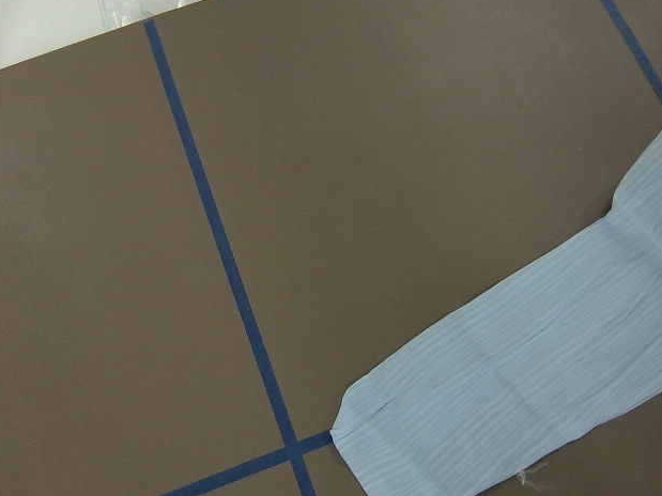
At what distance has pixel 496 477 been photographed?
0.365m

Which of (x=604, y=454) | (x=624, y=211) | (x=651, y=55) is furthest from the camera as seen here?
(x=651, y=55)

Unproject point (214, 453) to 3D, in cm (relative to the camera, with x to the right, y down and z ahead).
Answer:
(-8.8, 15.5, 37.2)

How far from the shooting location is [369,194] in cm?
41.7

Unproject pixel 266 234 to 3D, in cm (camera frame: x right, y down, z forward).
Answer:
(-5.3, -1.1, 41.0)

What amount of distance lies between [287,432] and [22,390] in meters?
0.209

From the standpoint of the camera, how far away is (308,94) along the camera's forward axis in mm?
438

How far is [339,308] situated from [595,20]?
0.349m

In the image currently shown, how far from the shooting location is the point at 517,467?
366mm

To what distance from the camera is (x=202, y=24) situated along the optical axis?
45.6cm

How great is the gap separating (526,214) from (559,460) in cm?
19.1

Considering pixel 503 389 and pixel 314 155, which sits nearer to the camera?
pixel 503 389

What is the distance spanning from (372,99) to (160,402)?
11.99 inches

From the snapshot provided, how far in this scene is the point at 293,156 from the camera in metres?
0.425

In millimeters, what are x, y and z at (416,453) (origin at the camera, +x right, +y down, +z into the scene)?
(64, 153, 369)

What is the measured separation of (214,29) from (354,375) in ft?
1.084

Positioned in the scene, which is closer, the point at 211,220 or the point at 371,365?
the point at 371,365

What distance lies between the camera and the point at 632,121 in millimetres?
430

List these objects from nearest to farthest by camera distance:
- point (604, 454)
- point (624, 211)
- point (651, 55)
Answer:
point (604, 454)
point (624, 211)
point (651, 55)

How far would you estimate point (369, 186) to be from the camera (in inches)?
16.48

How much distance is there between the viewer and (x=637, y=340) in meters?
0.386

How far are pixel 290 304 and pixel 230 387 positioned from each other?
0.079m

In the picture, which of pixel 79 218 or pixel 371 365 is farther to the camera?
pixel 79 218
